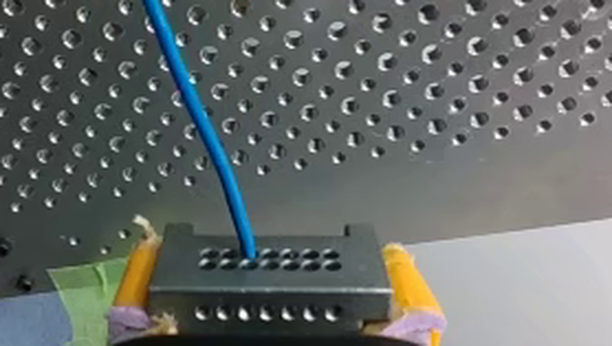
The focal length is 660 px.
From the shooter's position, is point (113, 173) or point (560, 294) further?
point (560, 294)

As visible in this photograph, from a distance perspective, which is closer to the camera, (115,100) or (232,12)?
(232,12)

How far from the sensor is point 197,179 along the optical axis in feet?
1.15

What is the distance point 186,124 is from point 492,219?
0.17 m

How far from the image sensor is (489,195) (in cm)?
36.1

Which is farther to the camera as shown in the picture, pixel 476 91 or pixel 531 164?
pixel 531 164

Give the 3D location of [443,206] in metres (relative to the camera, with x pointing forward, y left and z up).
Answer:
(0.365, -0.074, -0.018)

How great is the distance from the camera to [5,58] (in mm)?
304

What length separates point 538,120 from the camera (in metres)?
0.33

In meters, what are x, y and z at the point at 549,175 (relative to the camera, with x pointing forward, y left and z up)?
(0.354, -0.126, -0.001)

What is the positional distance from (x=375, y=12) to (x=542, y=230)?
167mm

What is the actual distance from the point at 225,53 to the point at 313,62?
0.136ft

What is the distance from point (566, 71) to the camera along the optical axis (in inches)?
12.59

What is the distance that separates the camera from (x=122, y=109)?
322 mm

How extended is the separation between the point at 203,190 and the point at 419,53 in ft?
0.44

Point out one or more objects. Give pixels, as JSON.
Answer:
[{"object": "cable", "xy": [172, 58]}, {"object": "dark grey connector", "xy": [267, 265]}]

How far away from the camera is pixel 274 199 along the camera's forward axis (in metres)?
0.36

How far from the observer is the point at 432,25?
11.81 inches
